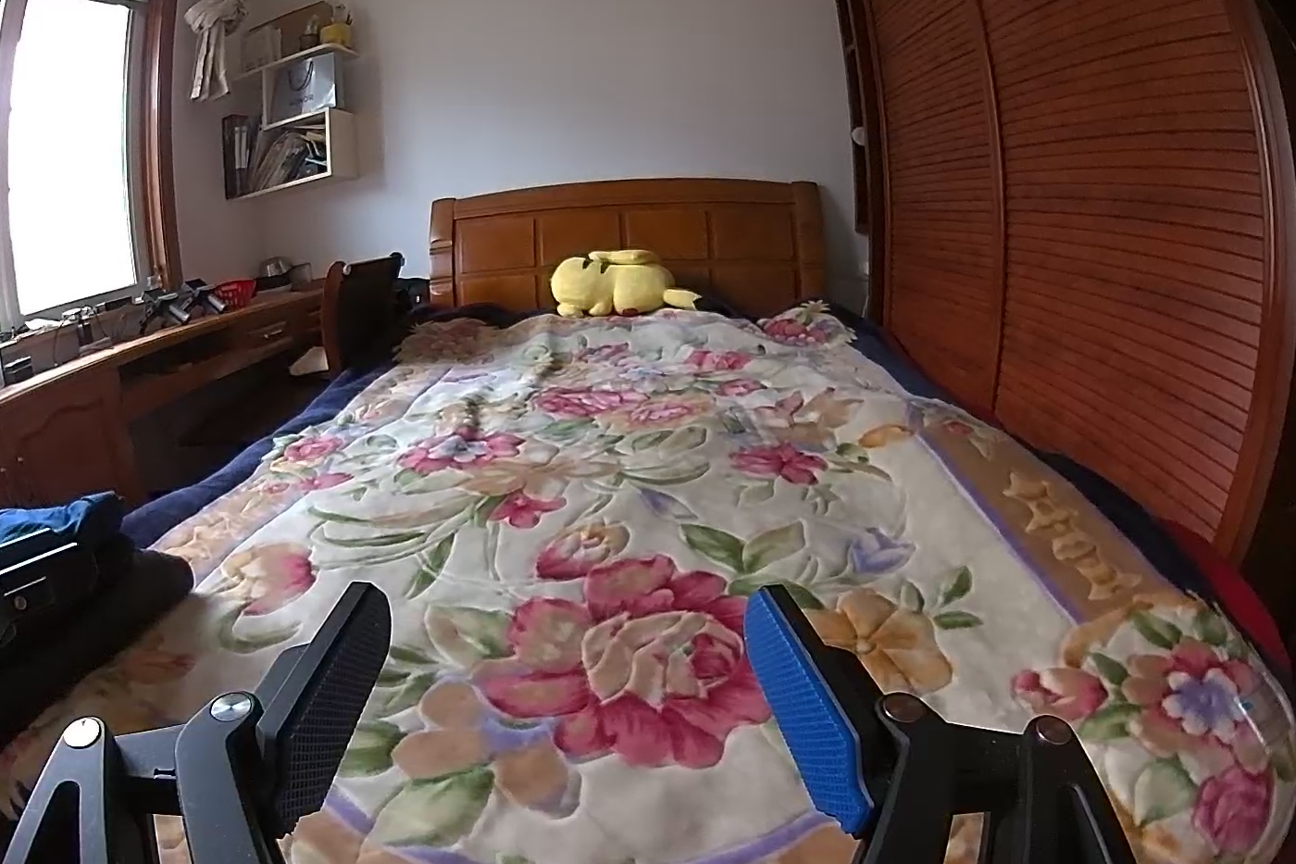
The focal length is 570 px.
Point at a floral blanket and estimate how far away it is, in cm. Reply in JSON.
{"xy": [568, 813], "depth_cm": 29.9}
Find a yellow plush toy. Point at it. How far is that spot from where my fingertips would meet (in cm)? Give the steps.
Where the fingertips would meet: pixel (577, 599), depth ≈ 12.9 cm
Yellow plush toy: pixel (599, 281), depth ≈ 165.0 cm
Ahead = object depth − fingertip depth = 165.0 − 12.9 = 152.1 cm
Right of the fingertips ≈ 7.9 cm
Down from the fingertips ≈ -51.2 cm
Total distance = √(ahead² + right² + down²) = √(152.1² + 7.9² + (-51.2)²) = 160.7 cm
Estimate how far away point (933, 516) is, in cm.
56.2
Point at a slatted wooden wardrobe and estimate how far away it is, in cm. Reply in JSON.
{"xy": [1021, 144], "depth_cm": 65.4}
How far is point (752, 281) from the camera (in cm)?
179.9
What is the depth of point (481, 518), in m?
0.701
